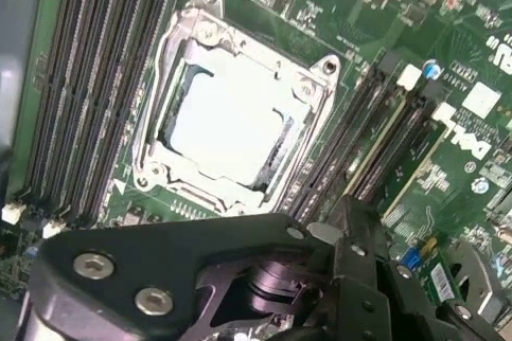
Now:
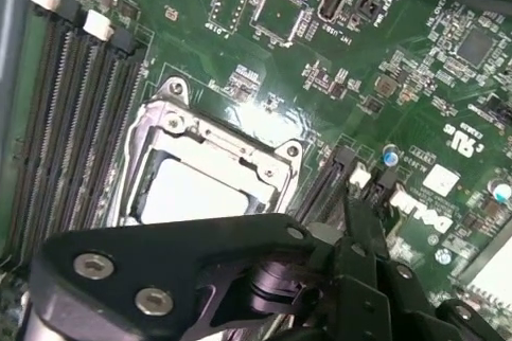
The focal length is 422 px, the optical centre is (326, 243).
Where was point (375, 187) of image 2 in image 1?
[417, 102]
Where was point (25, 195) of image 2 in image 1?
[48, 119]
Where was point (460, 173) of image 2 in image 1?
[501, 91]
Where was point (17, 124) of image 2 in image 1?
[41, 38]
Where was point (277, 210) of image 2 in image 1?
[311, 133]
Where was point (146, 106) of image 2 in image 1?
[179, 14]
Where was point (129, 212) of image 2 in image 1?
[157, 136]
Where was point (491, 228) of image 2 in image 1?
out of view
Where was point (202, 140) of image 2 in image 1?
[237, 53]
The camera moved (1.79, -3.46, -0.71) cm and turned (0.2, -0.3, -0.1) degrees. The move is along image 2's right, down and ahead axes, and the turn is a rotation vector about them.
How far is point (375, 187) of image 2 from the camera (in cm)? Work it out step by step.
Same point in image 1: (417, 102)
Lens distortion: small
Corrected for the turn = (417, 102) rotated by (-0.2, 0.3, 0.1) degrees = (419, 104)
Parallax in y = 104 - 187 = -83 px
Pixels from centre = 104 - 243 = -139 px
Depth = (focal length × move down - pixels from centre × move ahead) / parallax = (422 × (-3.46) - (-139) × (-0.71)) / (-83) = (-1460.12 - 98.69) / (-83) = -1558.81 / (-83) = 18.8 cm
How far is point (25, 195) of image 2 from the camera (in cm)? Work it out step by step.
Same point in image 1: (48, 119)
Lens distortion: small
Corrected for the turn = (48, 119) rotated by (-0.2, 0.3, 0.1) degrees = (52, 121)
Parallax in y = 121 - 195 = -74 px
Pixels from centre = 121 - 243 = -122 px
Depth = (focal length × move down - pixels from centre × move ahead) / parallax = (422 × (-3.46) - (-122) × (-0.71)) / (-74) = (-1460.12 - 86.62) / (-74) = -1546.74 / (-74) = 20.9 cm
